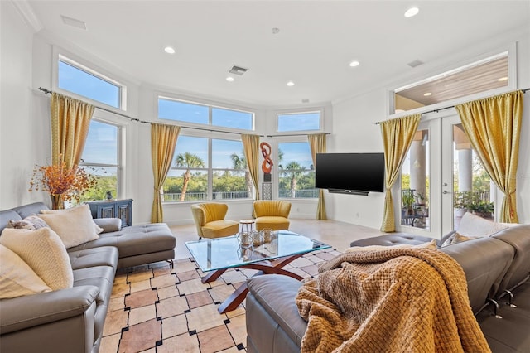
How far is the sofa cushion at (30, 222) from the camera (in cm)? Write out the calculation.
Edge pixels: (7, 227), (42, 219)
Physical size: about 30.2 cm
Apparent size = sqrt((42 - 7)^2 + (227 - 219)^2) = 36 px
Focal length: about 230 px
Distance from the camera = focal length * physical size / apparent size = 230 * 30.2 / 36 = 192.9 cm
